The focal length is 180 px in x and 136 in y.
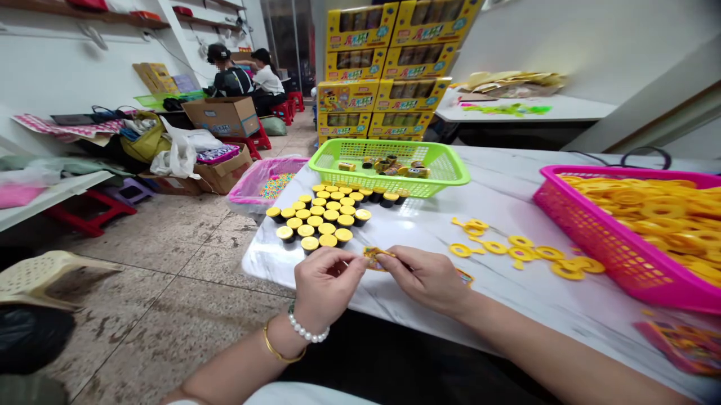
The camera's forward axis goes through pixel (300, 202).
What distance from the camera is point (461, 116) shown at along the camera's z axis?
34.56 inches

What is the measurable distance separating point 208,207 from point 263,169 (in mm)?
1057

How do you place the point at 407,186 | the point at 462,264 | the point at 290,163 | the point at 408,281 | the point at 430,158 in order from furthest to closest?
the point at 290,163 → the point at 430,158 → the point at 407,186 → the point at 462,264 → the point at 408,281

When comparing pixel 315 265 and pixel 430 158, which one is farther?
pixel 430 158

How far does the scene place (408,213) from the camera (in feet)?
1.300

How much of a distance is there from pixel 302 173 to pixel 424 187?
324 mm

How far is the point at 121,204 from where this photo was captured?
1490mm

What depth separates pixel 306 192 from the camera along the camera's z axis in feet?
1.604

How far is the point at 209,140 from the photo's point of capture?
148.5 centimetres

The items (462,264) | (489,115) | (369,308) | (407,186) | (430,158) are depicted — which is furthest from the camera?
(489,115)

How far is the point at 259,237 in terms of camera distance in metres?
0.377

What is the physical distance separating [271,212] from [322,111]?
1.477ft

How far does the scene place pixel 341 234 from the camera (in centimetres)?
31.5

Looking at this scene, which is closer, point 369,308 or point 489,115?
point 369,308

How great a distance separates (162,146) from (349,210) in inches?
68.10

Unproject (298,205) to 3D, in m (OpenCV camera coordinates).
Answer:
(-0.005, 0.009, 0.383)

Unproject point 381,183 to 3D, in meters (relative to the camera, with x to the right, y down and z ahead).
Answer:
(0.193, -0.061, 0.418)

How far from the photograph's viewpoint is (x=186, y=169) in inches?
46.25

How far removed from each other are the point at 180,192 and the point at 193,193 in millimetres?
118

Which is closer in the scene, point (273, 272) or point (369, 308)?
point (369, 308)

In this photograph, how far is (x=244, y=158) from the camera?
152.7 centimetres

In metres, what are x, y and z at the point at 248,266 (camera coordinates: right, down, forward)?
(-0.097, 0.156, 0.326)

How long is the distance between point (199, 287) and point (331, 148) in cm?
117.2
